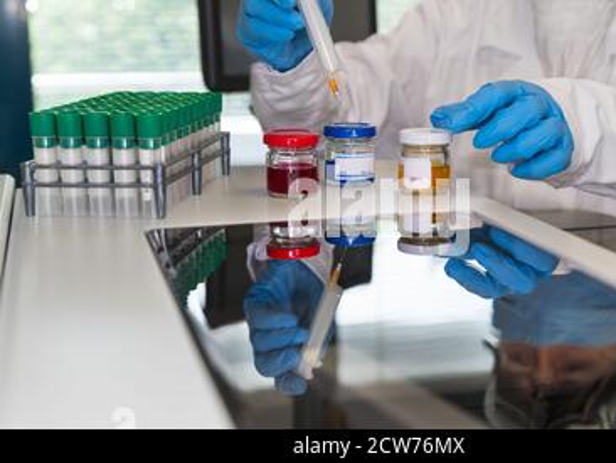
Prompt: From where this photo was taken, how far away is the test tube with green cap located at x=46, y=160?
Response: 48.7 in.

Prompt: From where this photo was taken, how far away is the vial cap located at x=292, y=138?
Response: 52.8 in.

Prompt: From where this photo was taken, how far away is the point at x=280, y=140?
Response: 52.9 in.

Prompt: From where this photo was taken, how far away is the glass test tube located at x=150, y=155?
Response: 48.6 in.

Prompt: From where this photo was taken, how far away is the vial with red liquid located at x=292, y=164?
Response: 54.1 in.

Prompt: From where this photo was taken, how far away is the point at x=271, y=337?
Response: 38.3 in.

